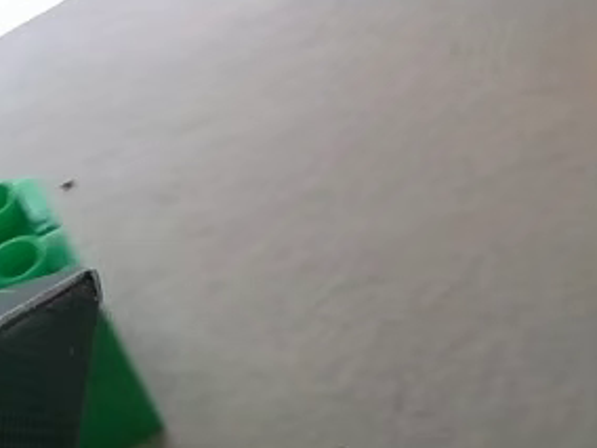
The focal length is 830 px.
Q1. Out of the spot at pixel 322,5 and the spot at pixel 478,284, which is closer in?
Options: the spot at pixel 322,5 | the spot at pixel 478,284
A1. the spot at pixel 478,284

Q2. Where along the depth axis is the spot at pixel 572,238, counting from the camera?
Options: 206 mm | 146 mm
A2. 146 mm

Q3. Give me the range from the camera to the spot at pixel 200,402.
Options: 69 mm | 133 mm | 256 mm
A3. 133 mm

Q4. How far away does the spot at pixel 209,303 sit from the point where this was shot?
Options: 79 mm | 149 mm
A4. 149 mm

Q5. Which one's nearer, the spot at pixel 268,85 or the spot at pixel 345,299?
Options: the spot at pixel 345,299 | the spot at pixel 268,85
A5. the spot at pixel 345,299

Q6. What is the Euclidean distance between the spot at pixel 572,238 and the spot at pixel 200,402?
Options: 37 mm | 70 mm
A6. 70 mm

